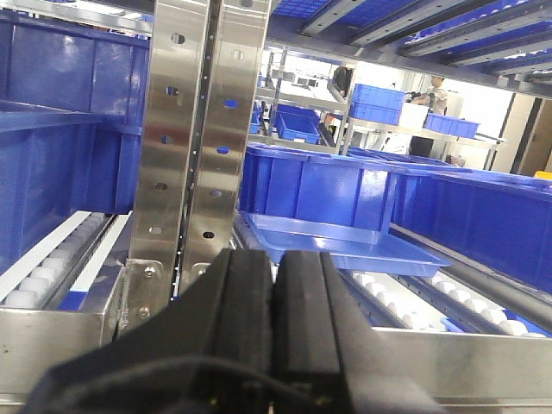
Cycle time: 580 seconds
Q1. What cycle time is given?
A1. 580 seconds

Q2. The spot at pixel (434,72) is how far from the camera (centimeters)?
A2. 112

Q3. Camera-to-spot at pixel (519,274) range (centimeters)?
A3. 75

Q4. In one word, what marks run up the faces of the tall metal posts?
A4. Holes

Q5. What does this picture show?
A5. A dark gripper in front of a metal rack with white rollers, holding blue plastic bins and a shallow tray.

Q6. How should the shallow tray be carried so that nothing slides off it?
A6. Keep it level, with both sides supported.

